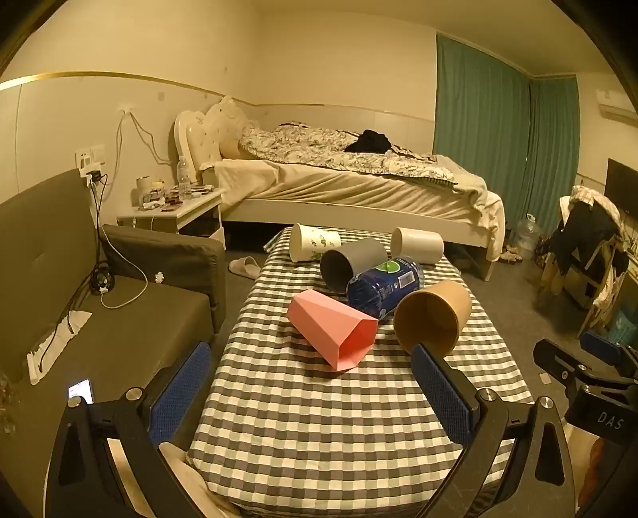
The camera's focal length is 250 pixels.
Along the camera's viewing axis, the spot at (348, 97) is 2.17 metres out.
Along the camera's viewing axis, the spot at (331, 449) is 0.18 metres out.
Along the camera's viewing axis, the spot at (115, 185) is 0.82 metres out.
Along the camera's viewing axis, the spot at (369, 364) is 0.27 metres out.
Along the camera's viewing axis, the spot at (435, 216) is 1.28 metres out.
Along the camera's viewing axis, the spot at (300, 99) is 2.23 metres out.
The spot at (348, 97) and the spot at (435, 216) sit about 1.86 metres from each other.
